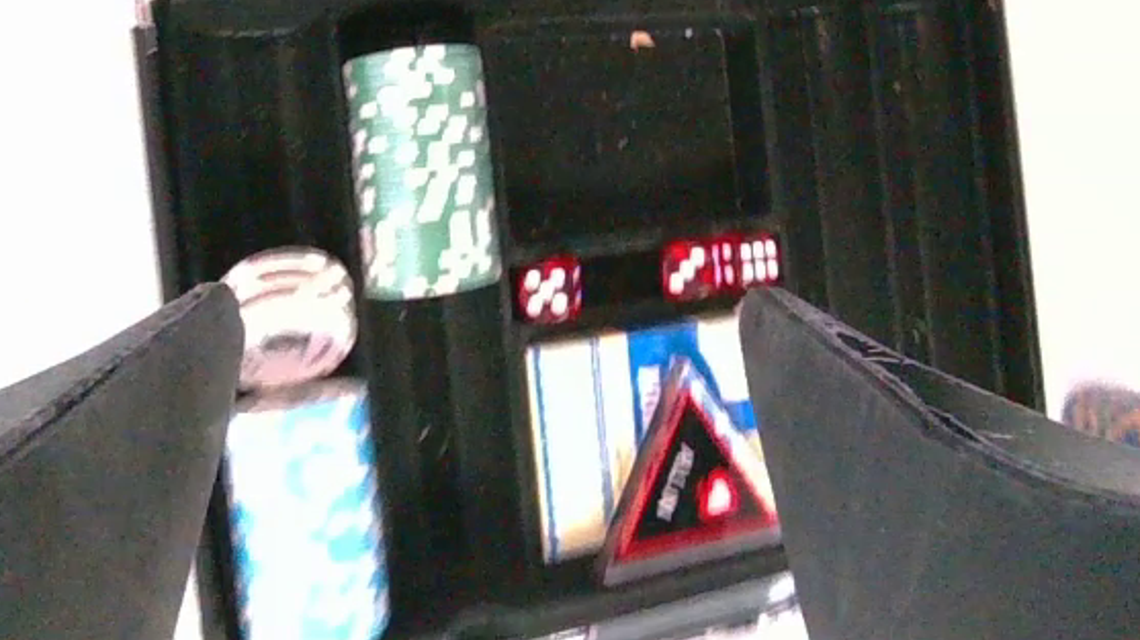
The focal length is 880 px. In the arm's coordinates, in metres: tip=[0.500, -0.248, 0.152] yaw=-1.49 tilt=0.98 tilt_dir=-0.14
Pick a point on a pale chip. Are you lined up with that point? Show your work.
Pale chip: at (291, 315)
Spot straight below the gripper: (376, 286)
Gap right in the image ≈ -0.023 m
Gap up in the image ≈ -0.008 m
Image right, in the arm's axes = (cos(yaw), sin(yaw)) = (cos(-1.49), sin(-1.49)) = (0.081, -0.997)
Image up, in the arm's axes = (-sin(yaw), cos(yaw)) = (0.997, 0.081)
Move = gap right × image right + gap up × image up = -0.023 × (0.081, -0.997) + (-0.008) × (0.997, 0.081) = (-0.010, 0.022) m
Goal = tip + move = (0.500, -0.248) + (-0.010, 0.022) = (0.490, -0.226) m
Distance to move = √((-0.010)² + 0.022²) = 0.024 m
Lined up (within 0.02 m)? 0.024 ≥ 0.02, so no
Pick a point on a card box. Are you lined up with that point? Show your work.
Card box: at (578, 442)
Spot straight below the gripper: (376, 286)
Gap right in the image ≈ 0.065 m
Gap up in the image ≈ -0.049 m
Image right, in the arm's axes = (cos(yaw), sin(yaw)) = (cos(-1.49), sin(-1.49)) = (0.081, -0.997)
Image up, in the arm's axes = (-sin(yaw), cos(yaw)) = (0.997, 0.081)
Move = gap right × image right + gap up × image up = 0.065 × (0.081, -0.997) + (-0.049) × (0.997, 0.081) = (-0.044, -0.069) m
Goal = tip + move = (0.500, -0.248) + (-0.044, -0.069) = (0.456, -0.317) m
Distance to move = √((-0.044)² + (-0.069)²) = 0.082 m
Lined up (within 0.02 m)? 0.082 ≥ 0.02, so no
